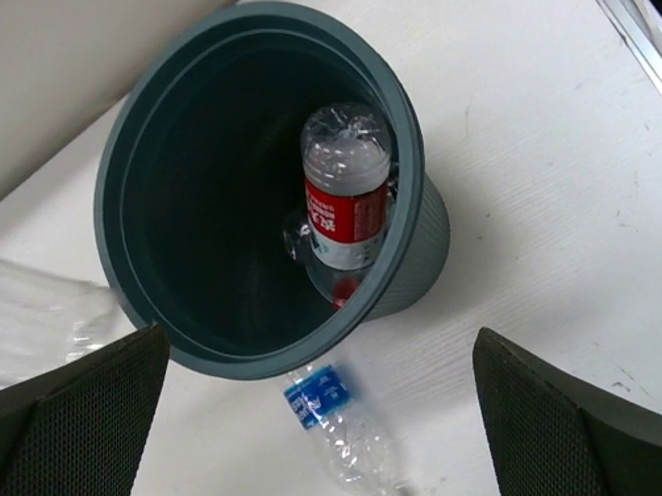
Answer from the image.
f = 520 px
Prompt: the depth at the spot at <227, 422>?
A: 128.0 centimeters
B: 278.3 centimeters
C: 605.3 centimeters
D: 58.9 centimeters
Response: D: 58.9 centimeters

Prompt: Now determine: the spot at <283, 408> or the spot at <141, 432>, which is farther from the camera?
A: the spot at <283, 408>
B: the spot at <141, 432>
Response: A: the spot at <283, 408>

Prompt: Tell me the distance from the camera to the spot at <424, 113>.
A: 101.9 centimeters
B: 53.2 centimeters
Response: B: 53.2 centimeters

